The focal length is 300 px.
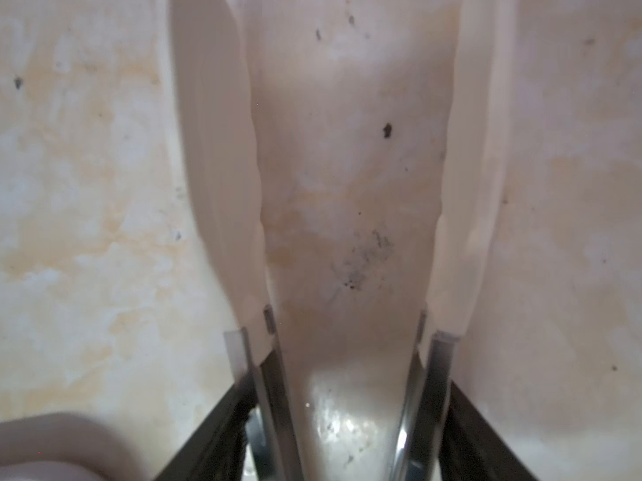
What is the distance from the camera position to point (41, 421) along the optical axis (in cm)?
12.5

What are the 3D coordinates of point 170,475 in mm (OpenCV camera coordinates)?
(-31, 45, 63)

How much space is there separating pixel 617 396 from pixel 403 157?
9.5 cm

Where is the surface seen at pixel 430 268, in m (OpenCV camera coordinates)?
(0.035, 0.008, 0.092)

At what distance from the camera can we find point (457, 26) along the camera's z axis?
0.273 feet

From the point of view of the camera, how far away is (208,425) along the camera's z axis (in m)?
0.076

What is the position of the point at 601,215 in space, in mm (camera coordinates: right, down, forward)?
(83, -7, 82)

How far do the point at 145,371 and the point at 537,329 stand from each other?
0.445 feet

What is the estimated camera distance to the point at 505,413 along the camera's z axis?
93mm

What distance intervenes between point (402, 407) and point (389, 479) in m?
0.025

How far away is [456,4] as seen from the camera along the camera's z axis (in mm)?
83

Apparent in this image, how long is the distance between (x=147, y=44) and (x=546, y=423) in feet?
0.572

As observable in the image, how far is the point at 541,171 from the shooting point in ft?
0.274

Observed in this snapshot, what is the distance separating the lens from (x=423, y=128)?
3.47 inches

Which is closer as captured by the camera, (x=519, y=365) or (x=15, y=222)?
(x=519, y=365)

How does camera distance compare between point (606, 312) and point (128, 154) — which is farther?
point (128, 154)

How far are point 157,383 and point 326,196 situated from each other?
9.0 centimetres

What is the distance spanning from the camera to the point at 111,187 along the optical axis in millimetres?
109

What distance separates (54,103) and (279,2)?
0.087 m

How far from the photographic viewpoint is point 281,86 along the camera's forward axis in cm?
9.4
